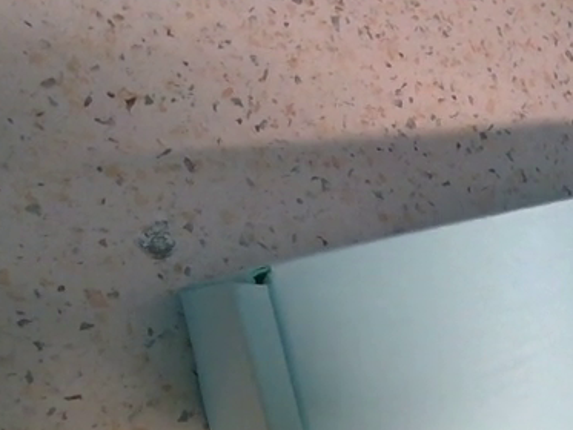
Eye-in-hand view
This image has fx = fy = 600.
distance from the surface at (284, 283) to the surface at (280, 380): 2 cm
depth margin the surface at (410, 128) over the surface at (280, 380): 7 cm
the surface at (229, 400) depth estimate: 12 cm
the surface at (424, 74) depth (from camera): 18 cm
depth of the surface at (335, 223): 16 cm
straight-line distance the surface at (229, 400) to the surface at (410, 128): 10 cm
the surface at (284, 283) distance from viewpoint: 11 cm
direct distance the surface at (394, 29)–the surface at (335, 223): 6 cm
